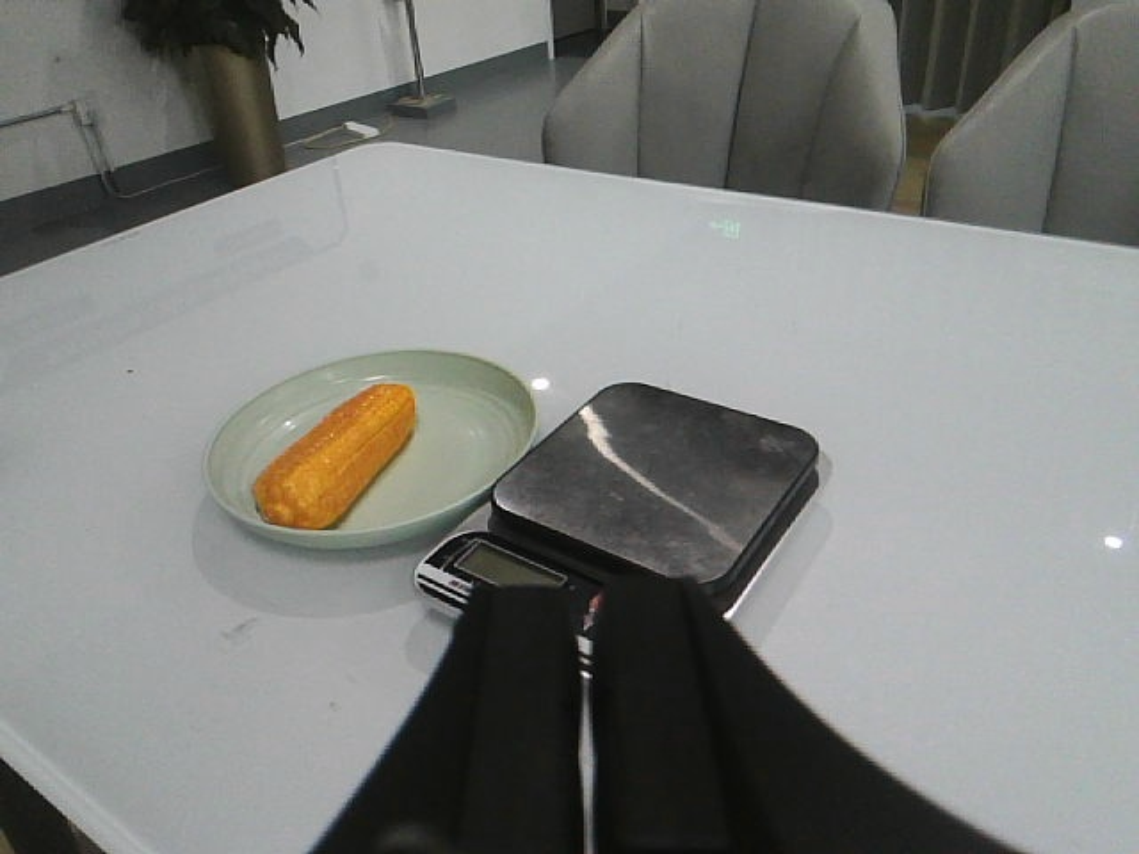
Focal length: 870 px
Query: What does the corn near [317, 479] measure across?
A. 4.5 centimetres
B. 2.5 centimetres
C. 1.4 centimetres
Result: A.
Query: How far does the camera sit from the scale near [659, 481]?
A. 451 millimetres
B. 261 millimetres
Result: A.
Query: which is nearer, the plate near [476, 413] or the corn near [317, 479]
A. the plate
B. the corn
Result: B.
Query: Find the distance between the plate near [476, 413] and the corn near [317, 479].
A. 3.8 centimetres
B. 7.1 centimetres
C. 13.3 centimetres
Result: C.
